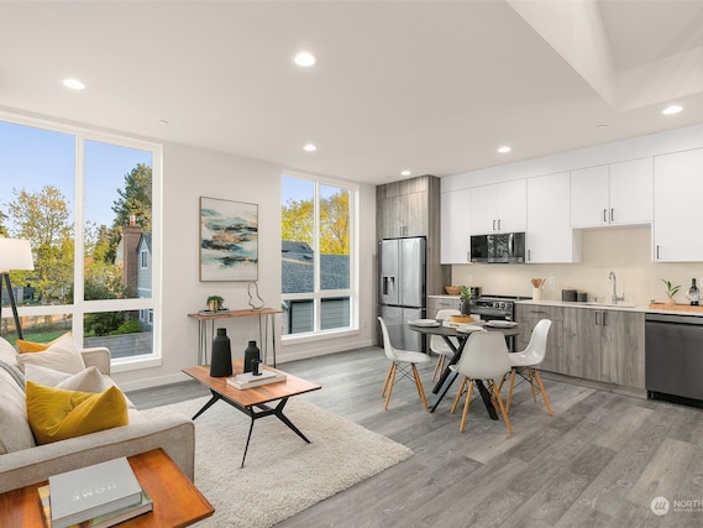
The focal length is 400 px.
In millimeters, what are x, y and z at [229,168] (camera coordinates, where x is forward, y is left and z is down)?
(5006, 1541, -1196)

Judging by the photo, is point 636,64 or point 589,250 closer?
point 636,64

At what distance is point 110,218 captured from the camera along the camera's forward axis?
13.9 ft

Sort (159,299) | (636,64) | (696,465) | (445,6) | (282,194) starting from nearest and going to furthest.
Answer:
(445,6) → (696,465) → (636,64) → (159,299) → (282,194)

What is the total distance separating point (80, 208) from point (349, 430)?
344 centimetres

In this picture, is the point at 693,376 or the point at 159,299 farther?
the point at 159,299

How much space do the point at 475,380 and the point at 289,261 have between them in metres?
3.26

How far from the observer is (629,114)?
3.67m

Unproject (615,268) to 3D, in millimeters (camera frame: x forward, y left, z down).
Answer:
(4715, -3095, 58)

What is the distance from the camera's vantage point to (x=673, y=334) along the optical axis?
3.84 m

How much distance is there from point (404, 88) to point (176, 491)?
2970 millimetres

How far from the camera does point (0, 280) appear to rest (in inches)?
126

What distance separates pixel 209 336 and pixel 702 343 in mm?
5063

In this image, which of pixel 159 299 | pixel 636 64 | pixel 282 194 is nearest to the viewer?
pixel 636 64

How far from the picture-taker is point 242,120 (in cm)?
383

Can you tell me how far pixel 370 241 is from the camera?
6.67 m

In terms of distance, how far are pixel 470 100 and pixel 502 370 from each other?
2237 millimetres

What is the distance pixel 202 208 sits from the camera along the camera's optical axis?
15.6 feet

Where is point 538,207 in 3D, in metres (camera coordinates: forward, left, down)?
(5.11, -2.37, -0.72)

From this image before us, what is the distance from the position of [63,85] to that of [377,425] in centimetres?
368

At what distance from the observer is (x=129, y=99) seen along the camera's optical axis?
3.35 meters

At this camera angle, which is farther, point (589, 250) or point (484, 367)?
point (589, 250)

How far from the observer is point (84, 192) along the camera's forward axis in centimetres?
408
